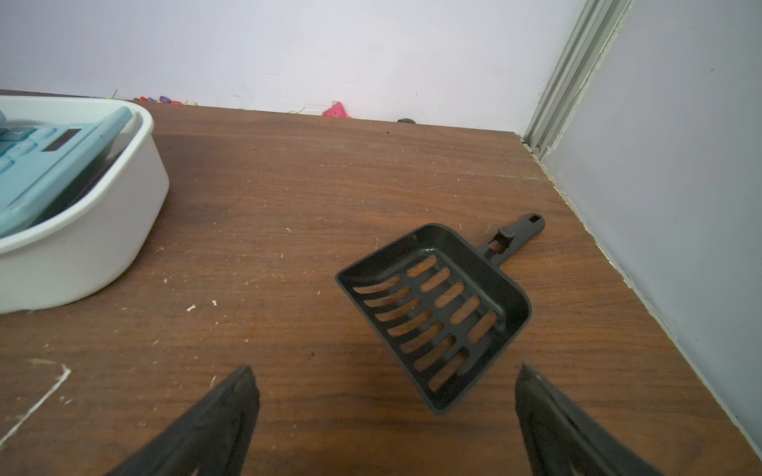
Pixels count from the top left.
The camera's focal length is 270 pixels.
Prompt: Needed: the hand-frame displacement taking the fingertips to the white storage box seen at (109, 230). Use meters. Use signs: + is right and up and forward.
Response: [-0.177, 0.012, 0.090]

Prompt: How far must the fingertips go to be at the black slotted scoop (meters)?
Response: 0.125

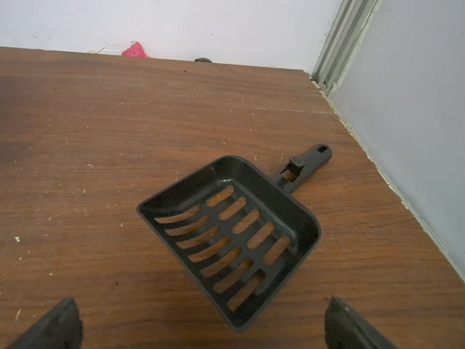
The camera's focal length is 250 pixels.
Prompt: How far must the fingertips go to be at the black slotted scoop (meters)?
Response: 0.122

